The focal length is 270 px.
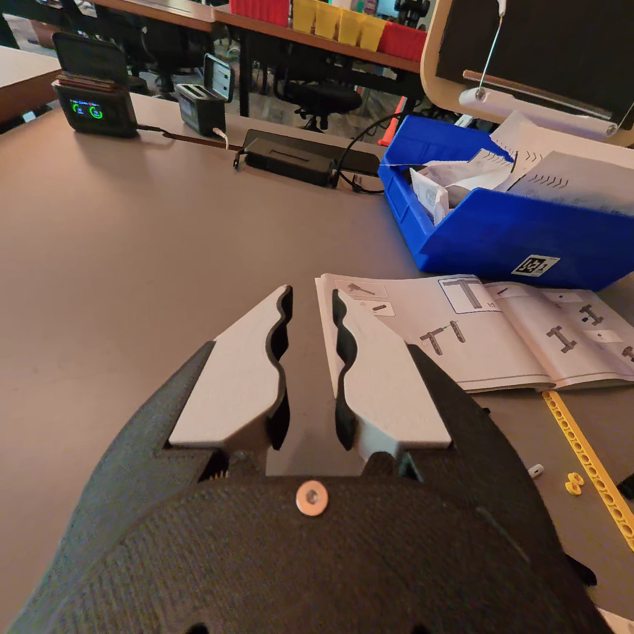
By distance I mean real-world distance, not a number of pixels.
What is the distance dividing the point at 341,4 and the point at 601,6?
1.704m

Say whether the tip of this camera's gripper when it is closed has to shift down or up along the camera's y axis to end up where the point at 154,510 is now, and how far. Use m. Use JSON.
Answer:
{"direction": "down", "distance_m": 0.052}

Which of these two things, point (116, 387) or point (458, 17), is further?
point (458, 17)

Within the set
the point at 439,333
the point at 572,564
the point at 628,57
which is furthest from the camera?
the point at 628,57

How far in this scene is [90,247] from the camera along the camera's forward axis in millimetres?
236

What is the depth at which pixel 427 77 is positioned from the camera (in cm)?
33.2

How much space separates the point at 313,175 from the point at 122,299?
30.4cm

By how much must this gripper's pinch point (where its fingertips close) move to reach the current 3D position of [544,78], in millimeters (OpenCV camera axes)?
(283, -282, 178)

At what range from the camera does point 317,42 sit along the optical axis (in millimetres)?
1207

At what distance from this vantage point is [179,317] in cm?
20.8

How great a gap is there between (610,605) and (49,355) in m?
0.356

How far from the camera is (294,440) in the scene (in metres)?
0.167

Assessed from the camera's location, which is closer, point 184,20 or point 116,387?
point 116,387

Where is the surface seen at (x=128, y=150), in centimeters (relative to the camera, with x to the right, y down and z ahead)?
(-25.5, -22.6, 36.0)

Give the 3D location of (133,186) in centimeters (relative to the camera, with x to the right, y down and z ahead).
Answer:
(-21.3, -15.2, 30.9)

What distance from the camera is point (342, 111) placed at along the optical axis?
2.004m

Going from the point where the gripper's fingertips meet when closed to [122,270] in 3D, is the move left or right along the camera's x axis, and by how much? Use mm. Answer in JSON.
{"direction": "left", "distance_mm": 166}

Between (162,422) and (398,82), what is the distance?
76.41 inches

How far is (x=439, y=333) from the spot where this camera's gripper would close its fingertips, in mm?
142

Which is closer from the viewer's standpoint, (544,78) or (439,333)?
(439,333)

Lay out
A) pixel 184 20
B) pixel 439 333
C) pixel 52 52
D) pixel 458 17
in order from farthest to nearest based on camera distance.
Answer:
pixel 52 52 → pixel 184 20 → pixel 458 17 → pixel 439 333

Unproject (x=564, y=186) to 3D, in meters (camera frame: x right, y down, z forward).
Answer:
(0.214, -0.113, 0.230)

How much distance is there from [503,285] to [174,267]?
345 mm

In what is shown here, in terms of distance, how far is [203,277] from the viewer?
0.788 ft

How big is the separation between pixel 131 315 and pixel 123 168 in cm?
24.5

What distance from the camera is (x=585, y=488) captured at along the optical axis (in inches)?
7.16

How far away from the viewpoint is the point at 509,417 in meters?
0.207
